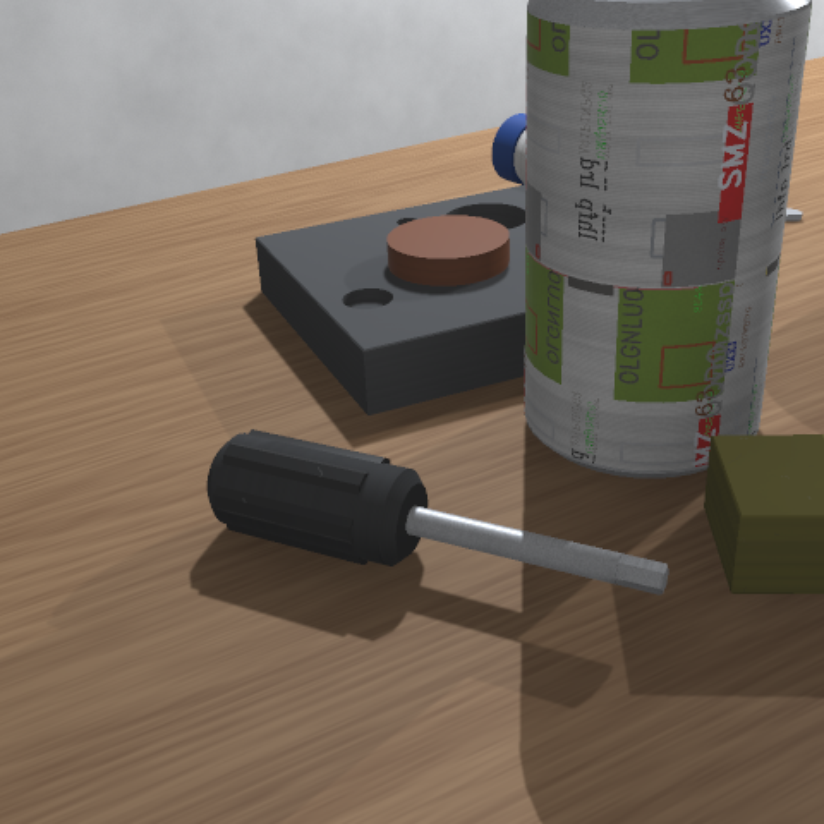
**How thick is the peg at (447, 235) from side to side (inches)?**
1.6

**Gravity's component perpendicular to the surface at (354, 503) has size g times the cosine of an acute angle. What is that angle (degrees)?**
49

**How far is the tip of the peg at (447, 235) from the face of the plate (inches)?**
0.4

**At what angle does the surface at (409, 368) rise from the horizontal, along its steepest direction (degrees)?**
90

